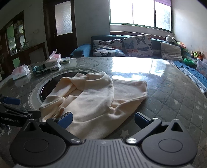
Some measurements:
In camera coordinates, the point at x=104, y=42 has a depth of 180.5 cm.
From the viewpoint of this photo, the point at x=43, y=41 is 196.9 cm away.
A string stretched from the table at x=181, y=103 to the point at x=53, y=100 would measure 38.9 cm.
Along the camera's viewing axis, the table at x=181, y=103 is 23.9 cm out.
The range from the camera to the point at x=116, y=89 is 30.9 cm.
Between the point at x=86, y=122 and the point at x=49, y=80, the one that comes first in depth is the point at x=86, y=122.
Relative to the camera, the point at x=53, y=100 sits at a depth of 22.6 cm.
